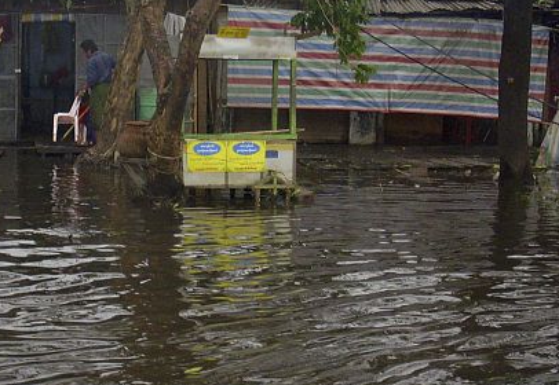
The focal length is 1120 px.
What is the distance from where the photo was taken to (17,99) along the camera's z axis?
21.3 metres

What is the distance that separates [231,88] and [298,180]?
17.8 feet

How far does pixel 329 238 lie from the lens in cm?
1025

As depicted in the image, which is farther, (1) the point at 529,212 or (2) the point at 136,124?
(2) the point at 136,124

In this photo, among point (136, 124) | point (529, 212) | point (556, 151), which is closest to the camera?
point (529, 212)

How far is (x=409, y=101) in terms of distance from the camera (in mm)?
21247

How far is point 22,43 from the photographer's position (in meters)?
22.1

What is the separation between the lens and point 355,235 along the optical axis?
1048 centimetres

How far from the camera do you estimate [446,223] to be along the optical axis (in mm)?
11583

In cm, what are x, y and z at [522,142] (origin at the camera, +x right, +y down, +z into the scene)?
(318, -67, 1498)

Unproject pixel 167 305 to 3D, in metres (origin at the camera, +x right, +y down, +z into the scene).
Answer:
(-0.71, 0.72, 7.08)

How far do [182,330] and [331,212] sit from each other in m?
5.92

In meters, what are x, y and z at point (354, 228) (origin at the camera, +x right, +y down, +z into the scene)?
(0.72, 0.35, 10.94)

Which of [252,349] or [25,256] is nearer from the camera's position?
[252,349]

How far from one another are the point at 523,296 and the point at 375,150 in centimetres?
1334

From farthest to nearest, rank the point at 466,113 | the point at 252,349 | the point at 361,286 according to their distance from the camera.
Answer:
the point at 466,113
the point at 361,286
the point at 252,349

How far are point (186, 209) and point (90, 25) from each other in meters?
10.1

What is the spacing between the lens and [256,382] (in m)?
5.49

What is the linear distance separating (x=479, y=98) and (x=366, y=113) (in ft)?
7.14

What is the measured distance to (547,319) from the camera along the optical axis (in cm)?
709

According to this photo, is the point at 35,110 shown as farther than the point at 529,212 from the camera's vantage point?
Yes

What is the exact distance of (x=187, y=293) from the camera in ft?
24.6

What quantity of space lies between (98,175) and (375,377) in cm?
1026
